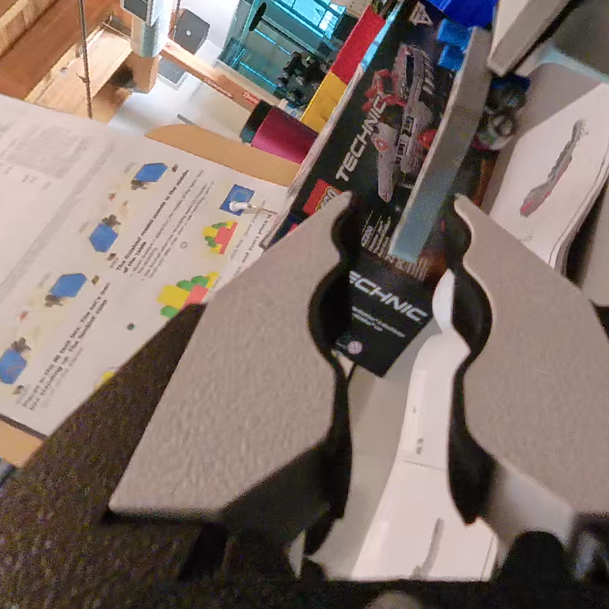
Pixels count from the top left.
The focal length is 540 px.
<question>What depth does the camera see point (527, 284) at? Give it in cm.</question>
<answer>9.4</answer>
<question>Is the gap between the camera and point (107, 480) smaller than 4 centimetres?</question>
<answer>No</answer>
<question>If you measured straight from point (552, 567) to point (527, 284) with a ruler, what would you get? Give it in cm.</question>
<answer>5.2</answer>
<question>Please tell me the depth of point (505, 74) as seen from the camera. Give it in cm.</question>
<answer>12.6</answer>
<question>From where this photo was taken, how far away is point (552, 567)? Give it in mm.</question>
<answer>56</answer>
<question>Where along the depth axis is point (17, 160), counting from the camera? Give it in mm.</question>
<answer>614</answer>
